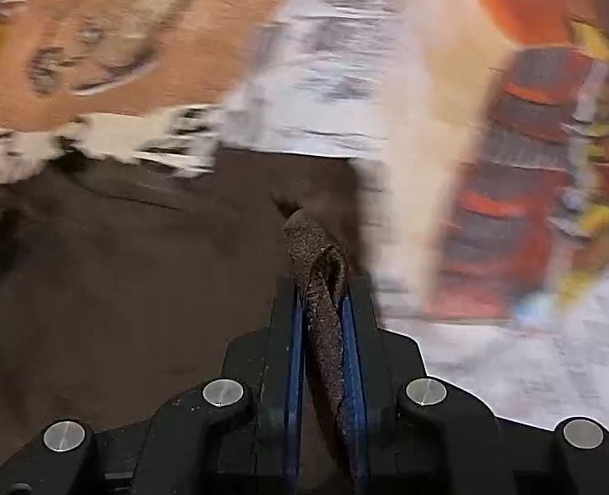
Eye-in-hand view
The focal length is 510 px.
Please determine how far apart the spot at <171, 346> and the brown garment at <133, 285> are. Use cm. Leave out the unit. 4.1
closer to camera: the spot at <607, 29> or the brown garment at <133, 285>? brown garment at <133, 285>
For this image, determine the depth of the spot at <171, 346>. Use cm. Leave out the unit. 20.9
